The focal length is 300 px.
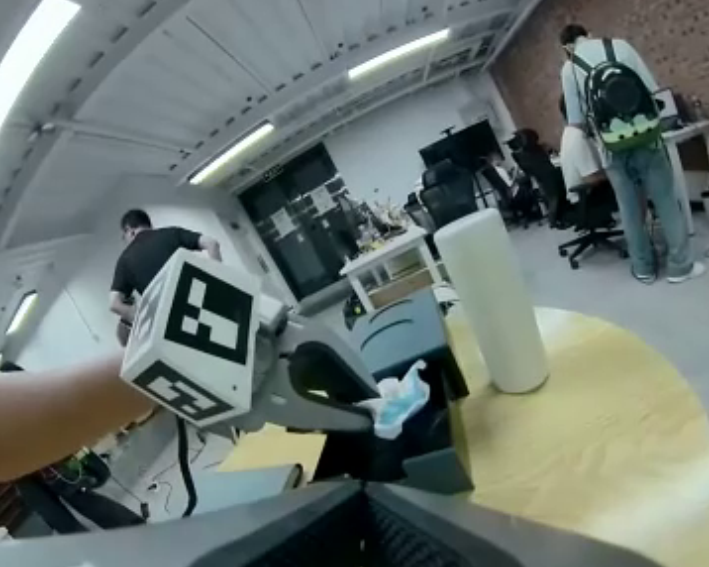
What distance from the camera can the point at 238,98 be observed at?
3070mm

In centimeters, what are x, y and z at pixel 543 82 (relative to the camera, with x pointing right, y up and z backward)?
(234.1, 266.8, -317.9)

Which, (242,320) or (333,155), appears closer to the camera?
(242,320)

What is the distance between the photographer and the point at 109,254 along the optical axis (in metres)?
3.11

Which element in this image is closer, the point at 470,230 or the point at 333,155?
the point at 470,230

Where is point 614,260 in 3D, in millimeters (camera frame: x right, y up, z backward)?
(1887, 241, -1785)

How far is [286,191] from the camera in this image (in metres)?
5.05

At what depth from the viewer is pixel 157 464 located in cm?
249.1

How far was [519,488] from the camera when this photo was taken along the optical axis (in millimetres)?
167

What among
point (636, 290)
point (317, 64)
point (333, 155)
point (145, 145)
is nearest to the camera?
point (636, 290)

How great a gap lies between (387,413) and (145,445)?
12.005ft

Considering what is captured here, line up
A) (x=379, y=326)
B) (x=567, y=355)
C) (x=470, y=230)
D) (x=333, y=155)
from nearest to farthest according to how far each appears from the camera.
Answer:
(x=470, y=230)
(x=567, y=355)
(x=379, y=326)
(x=333, y=155)

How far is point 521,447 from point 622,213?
6.469 feet

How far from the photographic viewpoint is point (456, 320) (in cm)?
49.1

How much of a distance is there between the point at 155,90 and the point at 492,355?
3.22 meters

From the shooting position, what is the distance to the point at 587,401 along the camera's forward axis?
20.4 centimetres

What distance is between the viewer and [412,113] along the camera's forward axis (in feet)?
15.31

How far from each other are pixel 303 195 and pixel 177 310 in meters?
5.15

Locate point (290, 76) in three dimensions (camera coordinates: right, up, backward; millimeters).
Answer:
(-731, 2389, -3163)

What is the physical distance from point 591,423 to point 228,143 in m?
4.16

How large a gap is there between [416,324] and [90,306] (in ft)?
14.53

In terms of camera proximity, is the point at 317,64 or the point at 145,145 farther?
the point at 317,64

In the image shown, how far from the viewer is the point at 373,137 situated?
4789 millimetres
